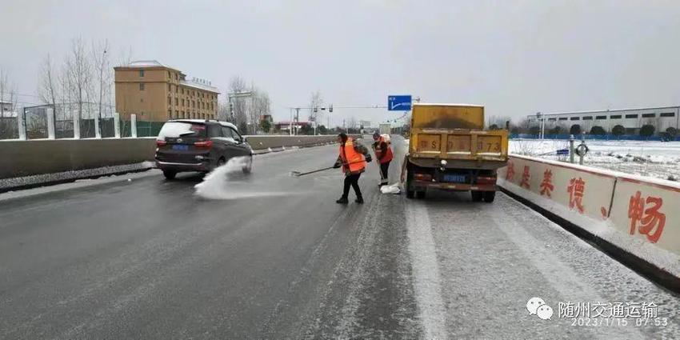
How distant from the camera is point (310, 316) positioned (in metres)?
3.81

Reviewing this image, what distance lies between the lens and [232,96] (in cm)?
6134

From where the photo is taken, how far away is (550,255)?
19.1ft

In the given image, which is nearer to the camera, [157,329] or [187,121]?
[157,329]

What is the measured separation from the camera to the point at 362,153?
9.94m

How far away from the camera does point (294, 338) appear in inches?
134

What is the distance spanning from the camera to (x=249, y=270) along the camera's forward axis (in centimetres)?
498

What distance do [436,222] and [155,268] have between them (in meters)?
4.62

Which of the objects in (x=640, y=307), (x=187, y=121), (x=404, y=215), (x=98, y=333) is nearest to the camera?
(x=98, y=333)

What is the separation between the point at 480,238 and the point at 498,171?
7688 millimetres

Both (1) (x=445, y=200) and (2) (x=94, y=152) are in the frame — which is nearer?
(1) (x=445, y=200)

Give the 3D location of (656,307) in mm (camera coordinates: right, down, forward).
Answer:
(2812, 1223, 4156)

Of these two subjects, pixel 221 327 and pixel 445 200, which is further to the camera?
pixel 445 200

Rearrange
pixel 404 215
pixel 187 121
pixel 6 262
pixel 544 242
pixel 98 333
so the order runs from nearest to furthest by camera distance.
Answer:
pixel 98 333 → pixel 6 262 → pixel 544 242 → pixel 404 215 → pixel 187 121

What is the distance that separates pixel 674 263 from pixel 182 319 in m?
4.87

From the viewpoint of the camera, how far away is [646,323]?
3.81 meters

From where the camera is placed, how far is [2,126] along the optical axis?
1442 cm

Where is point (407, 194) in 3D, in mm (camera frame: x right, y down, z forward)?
(1575, 578, 10898)

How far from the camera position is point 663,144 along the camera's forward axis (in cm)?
5488

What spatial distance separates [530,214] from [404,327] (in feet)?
20.2

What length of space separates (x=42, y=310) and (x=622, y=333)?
4.66m

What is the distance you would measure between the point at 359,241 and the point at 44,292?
12.0ft

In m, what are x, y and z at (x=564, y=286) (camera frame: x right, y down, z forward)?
(2.22, 1.16, 4.63)
